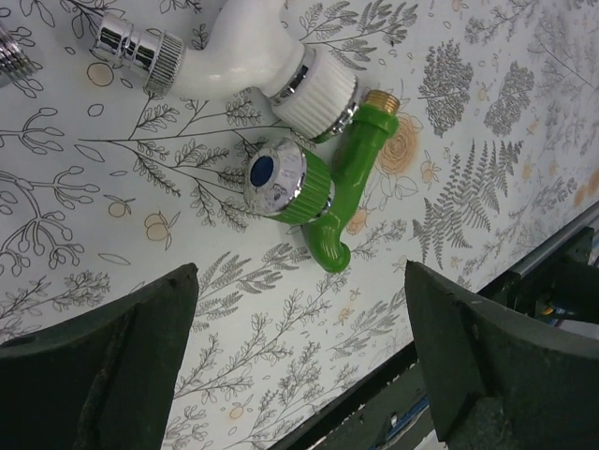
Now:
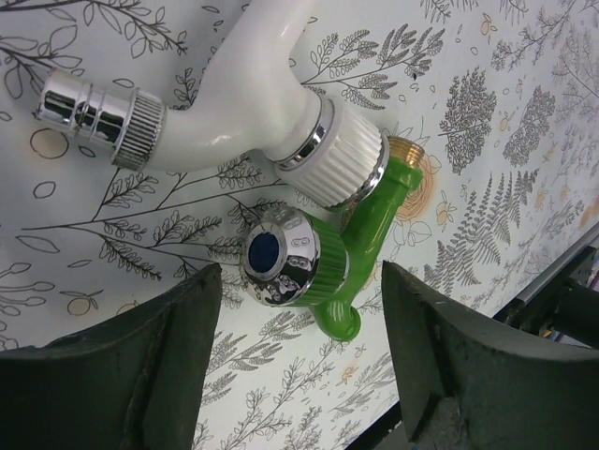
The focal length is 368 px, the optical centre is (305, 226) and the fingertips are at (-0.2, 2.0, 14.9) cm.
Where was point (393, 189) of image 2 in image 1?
[373, 133]
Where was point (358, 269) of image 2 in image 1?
[345, 199]
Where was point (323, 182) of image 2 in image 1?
[308, 112]
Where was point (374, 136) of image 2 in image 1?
[349, 76]
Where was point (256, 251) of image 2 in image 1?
[256, 170]
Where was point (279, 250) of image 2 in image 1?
[273, 167]
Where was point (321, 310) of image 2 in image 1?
[315, 242]
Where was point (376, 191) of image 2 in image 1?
[358, 134]
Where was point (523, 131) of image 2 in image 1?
[503, 103]
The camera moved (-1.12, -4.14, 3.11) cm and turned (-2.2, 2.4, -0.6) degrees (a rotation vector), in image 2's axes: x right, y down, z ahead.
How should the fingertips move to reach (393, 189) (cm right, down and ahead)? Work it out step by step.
Match in image 1: (373, 133)
Lens distortion: small
Corrected for the turn = (373, 133) rotated by (2.2, -2.4, 0.6) degrees = (359, 119)
Shift in y = 119 - 189 = -70 px
Pixels from centre = 119 - 226 = -107 px
Depth = (focal length * move down - pixels from centre * move ahead) / shift = (368 * (-4.14) - (-107) * 3.11) / (-70) = (-1523.52 - (-332.77)) / (-70) = -1190.75 / (-70) = 17.0 cm
Right of the camera = (x - centre x) * depth / focal length = (393 - 305) * 17.0 / 368 = 4.1 cm
Down from the camera = (y - centre y) * depth / focal length = (189 - 226) * 17.0 / 368 = -1.7 cm
Offset = (right, down, depth) - fingertips = (4.1, -1.7, 17.0) - (-0.2, 2.0, 14.9) = (4.3, -3.7, 2.1) cm
Between the fingers? no
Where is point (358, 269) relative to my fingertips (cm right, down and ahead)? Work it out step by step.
Match in image 1: (345, 199)
Lens distortion: small
Corrected for the turn = (345, 199) rotated by (2.2, -2.4, 0.6) degrees = (330, 185)
Shift in y = 185 - 269 = -84 px
Pixels from centre = 185 - 226 = -41 px
Depth = (focal length * move down - pixels from centre * move ahead) / shift = (368 * (-4.14) - (-41) * 3.11) / (-84) = (-1523.52 - (-127.51)) / (-84) = -1396.01 / (-84) = 16.6 cm
Right of the camera = (x - centre x) * depth / focal length = (358 - 305) * 16.6 / 368 = 2.4 cm
Down from the camera = (y - centre y) * depth / focal length = (269 - 226) * 16.6 / 368 = 1.9 cm
Offset = (right, down, depth) - fingertips = (2.4, 1.9, 16.6) - (-0.2, 2.0, 14.9) = (2.6, -0.1, 1.7) cm
Between the fingers? maybe
